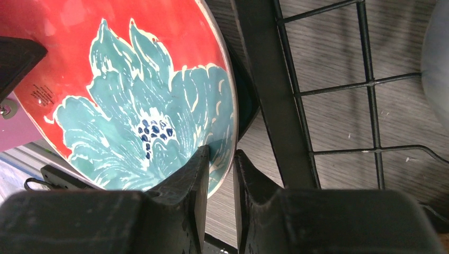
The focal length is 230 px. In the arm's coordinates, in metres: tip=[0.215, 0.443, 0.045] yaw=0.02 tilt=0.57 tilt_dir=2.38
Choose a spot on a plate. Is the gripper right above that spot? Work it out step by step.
Plate: at (126, 96)
Spot straight below the gripper: (221, 153)
Offset right in the picture ≈ -0.076 m
Offset up in the picture ≈ 0.027 m
Picture right, in the arm's axes = (cos(yaw), sin(yaw)) = (cos(0.02), sin(0.02)) = (1.000, 0.020)
Picture up, in the arm's axes = (-sin(yaw), cos(yaw)) = (-0.020, 1.000)
Move = offset right · picture right + offset up · picture up = -0.076 · (1.000, 0.020) + 0.027 · (-0.020, 1.000) = (-0.077, 0.025) m
Target = tip + move = (0.215, 0.443) + (-0.077, 0.025) = (0.138, 0.468) m
Length of the move = √((-0.077)² + 0.025²) = 0.081 m
Lined up (within 0.02 m)? 0.081 ≥ 0.02, so no
